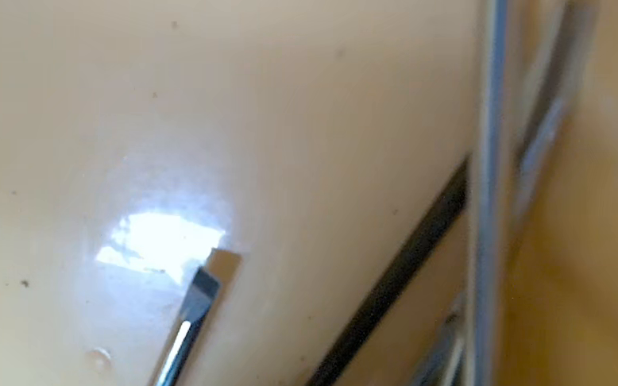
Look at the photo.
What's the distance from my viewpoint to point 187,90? ~8.1 centimeters
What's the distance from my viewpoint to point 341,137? ~8.4 centimeters
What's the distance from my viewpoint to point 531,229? ~8.7 centimeters
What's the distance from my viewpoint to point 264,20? ~7.9 centimeters
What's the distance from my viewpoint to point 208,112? ~8.2 centimeters
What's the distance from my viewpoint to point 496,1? ~7.7 centimeters
